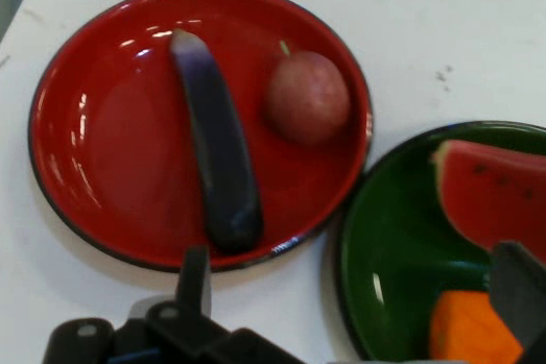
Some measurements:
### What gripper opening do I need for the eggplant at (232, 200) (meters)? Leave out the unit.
0.034

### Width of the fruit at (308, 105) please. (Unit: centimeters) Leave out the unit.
5.9

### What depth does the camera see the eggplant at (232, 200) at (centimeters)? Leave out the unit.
40.7

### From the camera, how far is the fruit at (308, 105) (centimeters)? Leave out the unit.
42.6

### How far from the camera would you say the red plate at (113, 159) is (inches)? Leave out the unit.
18.5

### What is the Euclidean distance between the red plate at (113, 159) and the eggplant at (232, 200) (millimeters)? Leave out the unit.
111

